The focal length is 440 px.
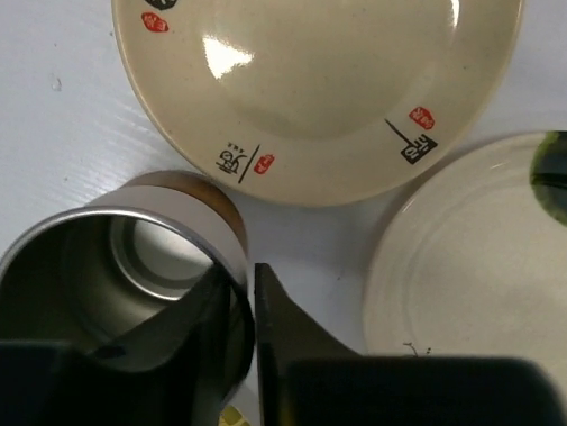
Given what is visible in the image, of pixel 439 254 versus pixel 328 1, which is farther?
pixel 439 254

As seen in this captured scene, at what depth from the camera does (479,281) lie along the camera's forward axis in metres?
0.213

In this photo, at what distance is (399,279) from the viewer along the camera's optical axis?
0.694 feet

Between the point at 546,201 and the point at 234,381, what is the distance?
16.0 cm

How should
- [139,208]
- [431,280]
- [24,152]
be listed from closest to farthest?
[139,208] → [24,152] → [431,280]

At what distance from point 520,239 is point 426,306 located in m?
0.053

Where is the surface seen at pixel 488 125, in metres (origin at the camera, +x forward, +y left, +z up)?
(0.195, -0.089, 0.038)

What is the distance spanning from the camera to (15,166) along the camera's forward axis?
19.0 centimetres

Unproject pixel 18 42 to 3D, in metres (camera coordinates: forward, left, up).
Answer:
(0.177, 0.111, 0.071)

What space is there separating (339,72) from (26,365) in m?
0.172

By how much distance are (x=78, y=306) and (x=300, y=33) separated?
13.9cm

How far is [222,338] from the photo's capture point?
0.121 m

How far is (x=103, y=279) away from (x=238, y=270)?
74 mm

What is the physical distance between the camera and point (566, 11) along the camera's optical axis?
18.4 cm

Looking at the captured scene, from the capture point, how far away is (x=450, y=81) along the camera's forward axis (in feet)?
0.602

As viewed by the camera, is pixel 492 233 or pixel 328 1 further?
pixel 492 233

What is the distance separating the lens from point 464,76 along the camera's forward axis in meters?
0.182

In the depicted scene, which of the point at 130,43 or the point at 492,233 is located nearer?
the point at 130,43

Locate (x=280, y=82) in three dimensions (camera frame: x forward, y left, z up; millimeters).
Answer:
(183, 2, 54)

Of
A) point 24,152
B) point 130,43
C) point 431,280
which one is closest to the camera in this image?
point 130,43

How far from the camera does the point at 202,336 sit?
0.276 feet

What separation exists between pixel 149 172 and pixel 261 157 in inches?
2.00

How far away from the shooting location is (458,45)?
180mm
